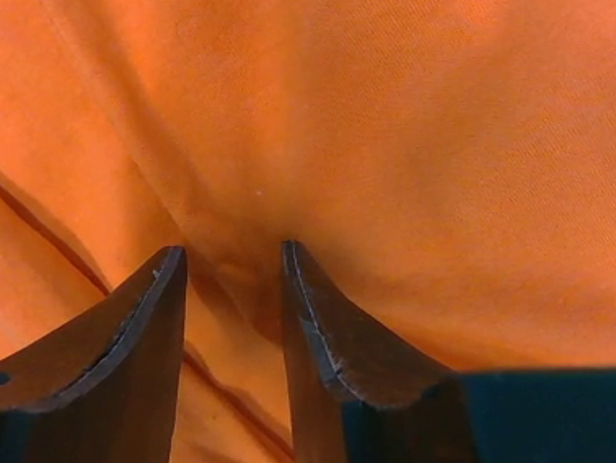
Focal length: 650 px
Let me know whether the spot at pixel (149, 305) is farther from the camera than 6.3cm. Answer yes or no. yes
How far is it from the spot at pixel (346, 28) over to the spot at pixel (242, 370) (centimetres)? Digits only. 9.0
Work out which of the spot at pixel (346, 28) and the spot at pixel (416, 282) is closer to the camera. spot at pixel (346, 28)
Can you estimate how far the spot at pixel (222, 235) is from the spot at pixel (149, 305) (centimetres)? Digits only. 5.0
